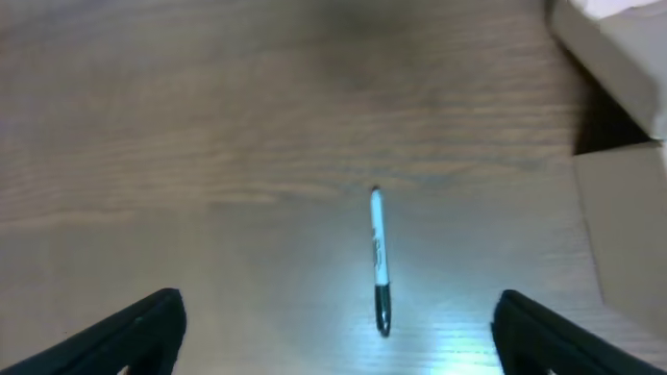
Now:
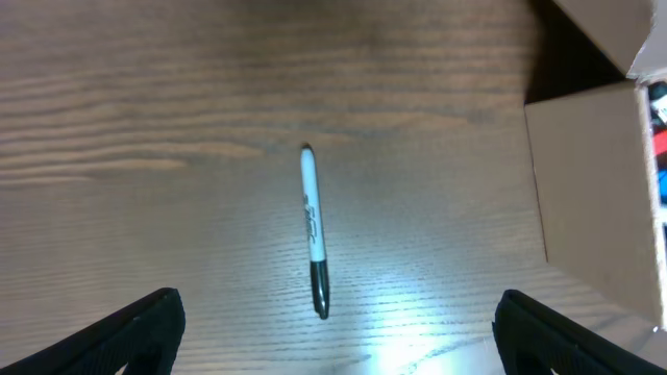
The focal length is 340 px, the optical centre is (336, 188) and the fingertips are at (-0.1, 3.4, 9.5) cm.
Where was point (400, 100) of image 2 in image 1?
[458, 151]
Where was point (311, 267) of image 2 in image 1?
[376, 291]
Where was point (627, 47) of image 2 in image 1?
[647, 115]
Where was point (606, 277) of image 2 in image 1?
[650, 313]
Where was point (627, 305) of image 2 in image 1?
out of view
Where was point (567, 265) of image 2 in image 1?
[620, 303]
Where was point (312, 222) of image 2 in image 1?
[378, 251]
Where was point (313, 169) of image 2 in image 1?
[380, 207]
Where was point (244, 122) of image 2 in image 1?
[325, 167]
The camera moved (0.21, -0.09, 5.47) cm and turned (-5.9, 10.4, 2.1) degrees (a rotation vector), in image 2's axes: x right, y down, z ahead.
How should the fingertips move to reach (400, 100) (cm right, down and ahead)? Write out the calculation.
In image 1: (458, 151)
Lens distortion: small
With the camera's turn undone = (458, 151) rotated by (5.9, -10.4, -2.1) degrees = (391, 114)
Parallax in y = 114 - 100 = 14 px
Pixels from centre = 114 - 188 = -74 px
Depth = (focal length * move down - pixels from centre * move ahead) / parallax = (340 * (-0.09) - (-74) * 5.47) / 14 = (-30.6 - (-404.78)) / 14 = 374.18 / 14 = 26.7 cm
Right of the camera = (x - centre x) * depth / focal length = (400 - 336) * 26.7 / 340 = 5.0 cm
Down from the camera = (y - centre y) * depth / focal length = (100 - 188) * 26.7 / 340 = -6.9 cm
Offset = (right, down, depth) - fingertips = (5.0, -6.9, 26.7) - (-0.1, 3.4, 9.5) = (5.1, -10.3, 17.2) cm
Would closing now pinch that exact spot? no
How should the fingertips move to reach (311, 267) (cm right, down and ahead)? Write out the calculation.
In image 1: (376, 291)
Lens distortion: small
With the camera's turn undone = (376, 291) rotated by (5.9, -10.4, -2.1) degrees = (317, 253)
Parallax in y = 253 - 267 = -14 px
Pixels from centre = 253 - 188 = 65 px
Depth = (focal length * move down - pixels from centre * move ahead) / parallax = (340 * (-0.09) - 65 * 5.47) / (-14) = (-30.6 - 355.55) / (-14) = -386.15 / (-14) = 27.6 cm
Right of the camera = (x - centre x) * depth / focal length = (311 - 336) * 27.6 / 340 = -2.0 cm
Down from the camera = (y - centre y) * depth / focal length = (267 - 188) * 27.6 / 340 = 6.4 cm
Offset = (right, down, depth) - fingertips = (-2.0, 6.4, 27.6) - (-0.1, 3.4, 9.5) = (-1.9, 3.0, 18.1) cm
Would closing now pinch that exact spot? no
